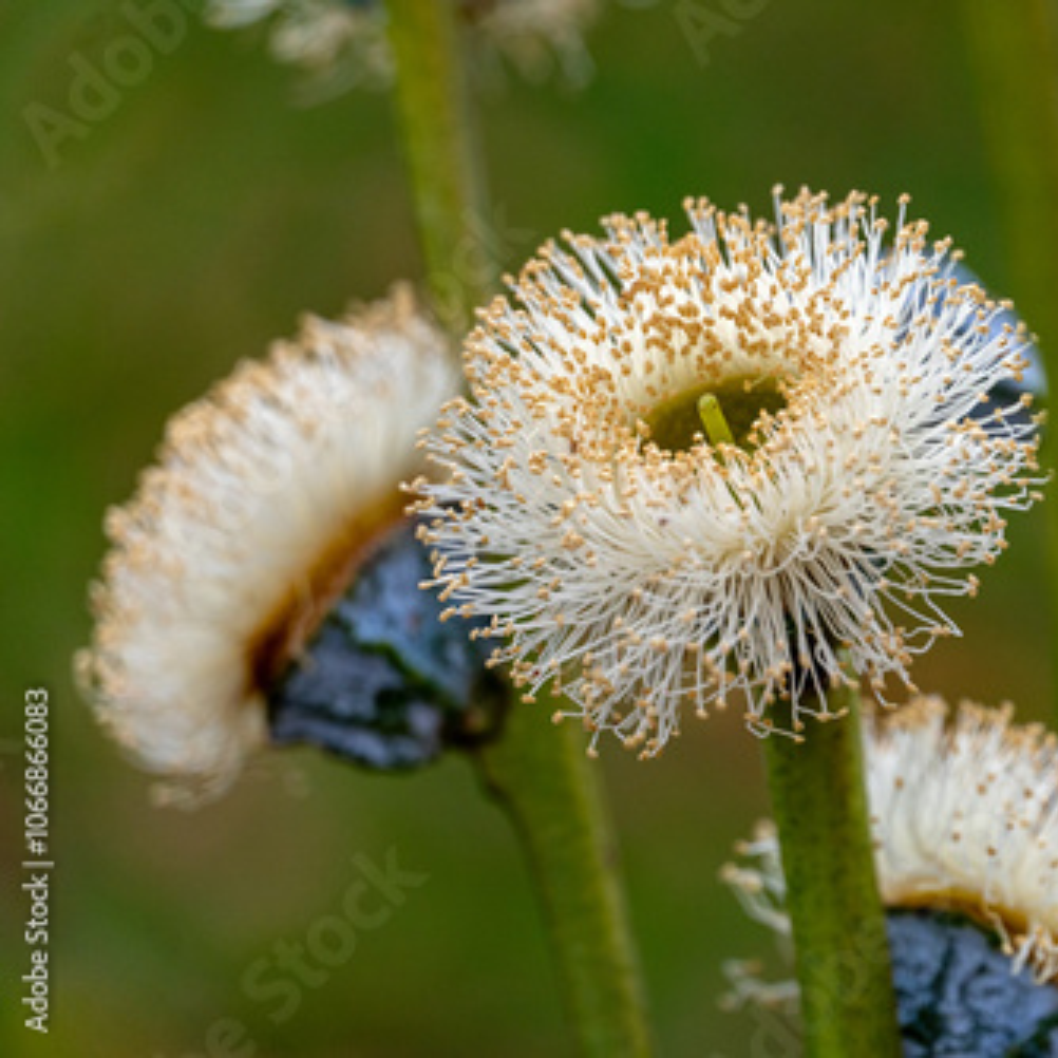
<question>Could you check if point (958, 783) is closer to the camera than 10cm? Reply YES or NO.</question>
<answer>NO</answer>
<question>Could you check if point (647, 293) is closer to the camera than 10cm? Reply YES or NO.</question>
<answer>NO</answer>
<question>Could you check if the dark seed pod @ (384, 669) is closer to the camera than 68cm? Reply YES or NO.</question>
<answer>YES</answer>
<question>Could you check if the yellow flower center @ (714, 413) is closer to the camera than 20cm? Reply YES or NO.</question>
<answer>NO</answer>
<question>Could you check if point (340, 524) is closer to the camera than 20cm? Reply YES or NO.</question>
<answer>NO</answer>
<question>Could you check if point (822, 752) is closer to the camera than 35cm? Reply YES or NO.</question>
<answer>YES</answer>
